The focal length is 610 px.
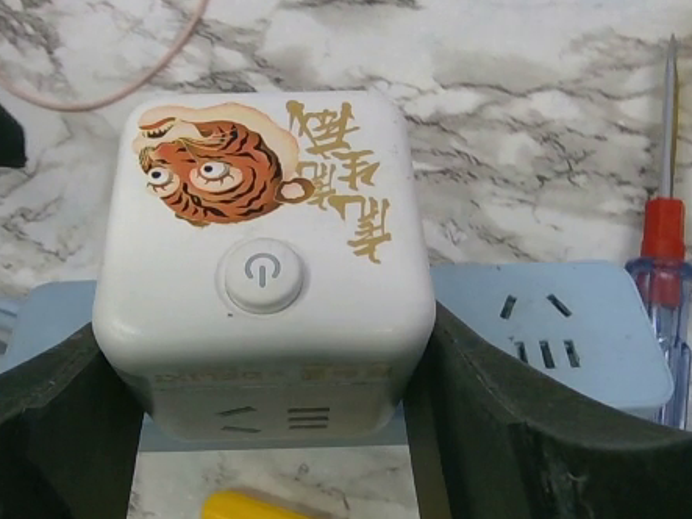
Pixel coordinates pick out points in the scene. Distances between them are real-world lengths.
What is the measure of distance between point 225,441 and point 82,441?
1.65 inches

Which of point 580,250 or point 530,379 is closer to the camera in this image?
point 530,379

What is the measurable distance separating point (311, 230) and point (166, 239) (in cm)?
2.4

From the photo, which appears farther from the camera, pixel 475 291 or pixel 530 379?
pixel 475 291

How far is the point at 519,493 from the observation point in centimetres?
7.6

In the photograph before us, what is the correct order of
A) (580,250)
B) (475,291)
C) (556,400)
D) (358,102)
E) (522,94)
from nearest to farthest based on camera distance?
(556,400)
(358,102)
(475,291)
(580,250)
(522,94)

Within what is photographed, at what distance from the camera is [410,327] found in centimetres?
9.8

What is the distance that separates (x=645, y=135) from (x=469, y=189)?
7.5cm

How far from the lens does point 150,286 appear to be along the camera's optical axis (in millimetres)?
97

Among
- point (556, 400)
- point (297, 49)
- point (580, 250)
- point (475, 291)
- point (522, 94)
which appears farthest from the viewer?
point (297, 49)

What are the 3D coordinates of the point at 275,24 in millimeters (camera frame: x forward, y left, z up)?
(311, 37, 122)

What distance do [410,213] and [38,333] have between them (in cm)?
10.9

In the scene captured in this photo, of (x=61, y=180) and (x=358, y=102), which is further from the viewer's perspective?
(x=61, y=180)

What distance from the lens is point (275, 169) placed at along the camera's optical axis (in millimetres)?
109

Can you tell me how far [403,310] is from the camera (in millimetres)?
98

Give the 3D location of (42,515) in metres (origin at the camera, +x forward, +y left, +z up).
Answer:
(0.084, 0.042, -0.036)

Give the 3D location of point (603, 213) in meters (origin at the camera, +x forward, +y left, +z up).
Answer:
(0.252, -0.104, 0.019)

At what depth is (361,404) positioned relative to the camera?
0.388ft

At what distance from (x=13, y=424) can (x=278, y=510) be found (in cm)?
17.8

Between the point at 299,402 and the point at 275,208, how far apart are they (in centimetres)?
3.7

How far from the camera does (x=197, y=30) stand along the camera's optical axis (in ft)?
1.051

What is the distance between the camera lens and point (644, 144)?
257 millimetres

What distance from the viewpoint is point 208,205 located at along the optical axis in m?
0.104
